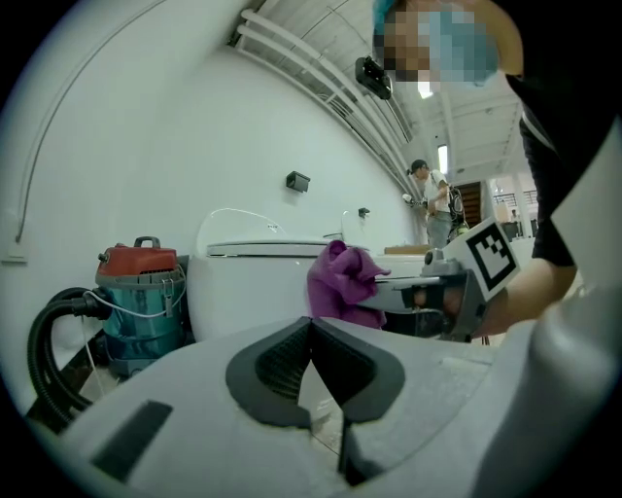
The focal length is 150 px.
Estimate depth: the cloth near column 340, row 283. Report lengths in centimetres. around 14.9 cm
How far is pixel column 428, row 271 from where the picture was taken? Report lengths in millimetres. around 159 mm
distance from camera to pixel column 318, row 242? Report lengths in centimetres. around 19.3 cm
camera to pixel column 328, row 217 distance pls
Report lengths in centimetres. around 144.6 cm
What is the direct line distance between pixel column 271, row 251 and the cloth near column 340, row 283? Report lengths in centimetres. around 9.5 cm
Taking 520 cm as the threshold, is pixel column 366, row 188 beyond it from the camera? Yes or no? no
